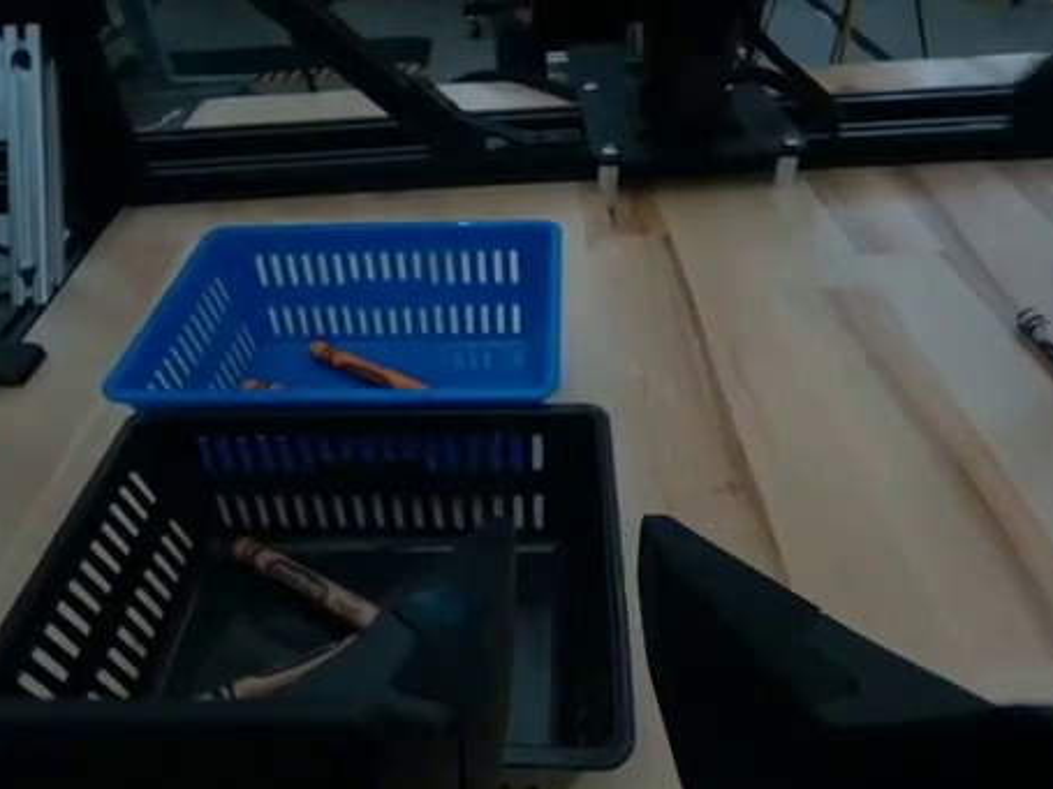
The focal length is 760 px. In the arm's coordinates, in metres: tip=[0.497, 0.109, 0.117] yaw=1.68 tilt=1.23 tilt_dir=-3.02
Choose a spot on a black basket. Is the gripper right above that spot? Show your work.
Black basket: at (359, 487)
Where the gripper would land: (569, 772)
Error right in the picture ≈ -0.063 m
Error up in the picture ≈ 0.107 m
Picture right, in the arm's axes = (cos(yaw), sin(yaw)) = (cos(1.68), sin(1.68)) = (-0.109, 0.994)
Picture up, in the arm's axes = (-sin(yaw), cos(yaw)) = (-0.994, -0.109)
Move = error right · picture right + error up · picture up = -0.063 · (-0.109, 0.994) + 0.107 · (-0.994, -0.109) = (-0.099, -0.074) m
Goal = tip + move = (0.497, 0.109) + (-0.099, -0.074) = (0.398, 0.035) m
Length of the move = √((-0.099)² + (-0.074)²) = 0.124 m
Lined up (within 0.02 m)? 0.124 ≥ 0.02, so no
